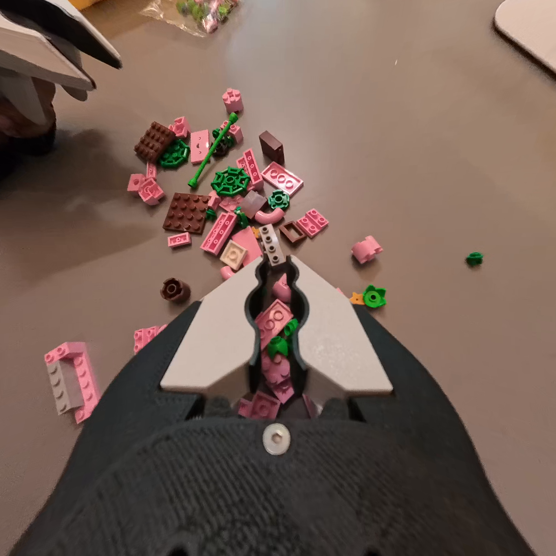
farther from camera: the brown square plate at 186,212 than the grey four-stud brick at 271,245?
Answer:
yes
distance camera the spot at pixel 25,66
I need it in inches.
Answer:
4.9 inches
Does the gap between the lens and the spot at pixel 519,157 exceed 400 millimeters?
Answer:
no
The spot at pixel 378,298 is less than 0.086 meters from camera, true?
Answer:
no
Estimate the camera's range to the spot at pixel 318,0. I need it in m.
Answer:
0.238 meters
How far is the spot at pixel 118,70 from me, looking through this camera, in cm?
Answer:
24.7 centimeters
